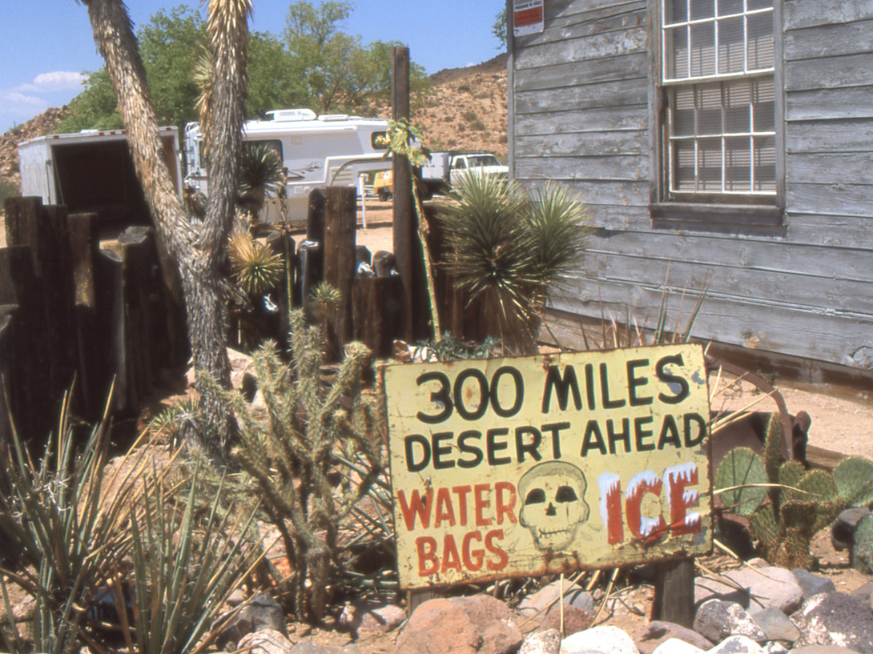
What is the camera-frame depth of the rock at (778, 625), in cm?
293.9
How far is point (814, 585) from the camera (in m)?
3.275
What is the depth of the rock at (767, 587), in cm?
318.0
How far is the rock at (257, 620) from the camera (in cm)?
314.1
